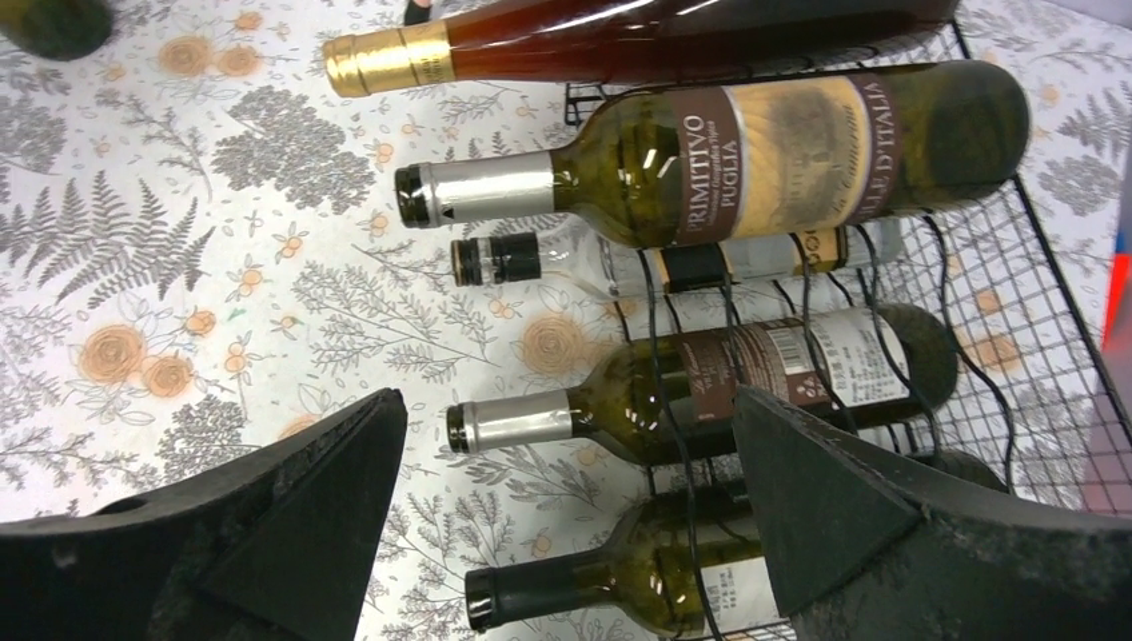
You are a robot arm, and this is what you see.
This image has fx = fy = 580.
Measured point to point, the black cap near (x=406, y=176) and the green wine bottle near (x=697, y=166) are 12 centimeters apart.
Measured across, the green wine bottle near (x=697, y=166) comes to 7 centimeters.
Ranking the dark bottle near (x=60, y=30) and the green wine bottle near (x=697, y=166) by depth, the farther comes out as the dark bottle.
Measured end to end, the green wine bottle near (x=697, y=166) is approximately 29 centimeters.
